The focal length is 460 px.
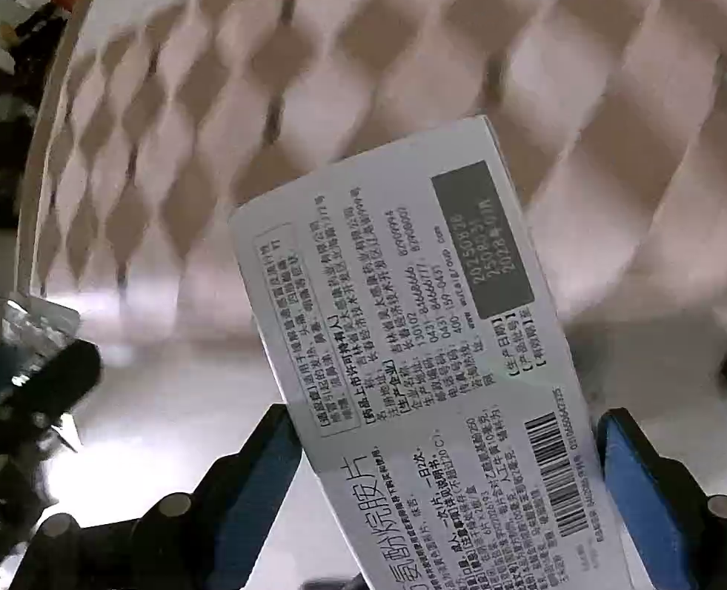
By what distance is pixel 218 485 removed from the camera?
0.285ft

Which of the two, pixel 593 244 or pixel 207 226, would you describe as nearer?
pixel 593 244

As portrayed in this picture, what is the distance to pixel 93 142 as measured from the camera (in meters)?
0.29

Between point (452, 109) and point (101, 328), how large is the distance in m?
0.27

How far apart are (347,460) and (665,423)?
3.063 feet

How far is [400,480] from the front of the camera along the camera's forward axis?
0.10 meters

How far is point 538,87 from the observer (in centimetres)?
18.1

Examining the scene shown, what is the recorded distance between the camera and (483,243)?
10.2cm

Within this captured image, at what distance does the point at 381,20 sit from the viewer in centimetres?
21.1

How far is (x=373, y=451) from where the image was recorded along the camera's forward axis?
10.6 centimetres

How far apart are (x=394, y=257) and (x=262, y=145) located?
15.6 centimetres

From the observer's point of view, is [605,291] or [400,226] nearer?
[400,226]

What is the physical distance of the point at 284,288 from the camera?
0.361ft

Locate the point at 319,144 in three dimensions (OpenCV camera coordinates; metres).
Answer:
(-0.023, -0.074, 0.218)

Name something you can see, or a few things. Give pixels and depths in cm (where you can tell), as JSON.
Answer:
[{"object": "white medicine box", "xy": [421, 372], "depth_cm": 10.4}, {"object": "blister pack", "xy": [40, 324]}]

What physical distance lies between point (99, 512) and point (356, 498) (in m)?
1.76

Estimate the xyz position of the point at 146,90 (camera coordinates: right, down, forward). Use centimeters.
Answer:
(-15.8, -13.8, 27.1)

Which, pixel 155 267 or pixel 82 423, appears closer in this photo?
pixel 155 267
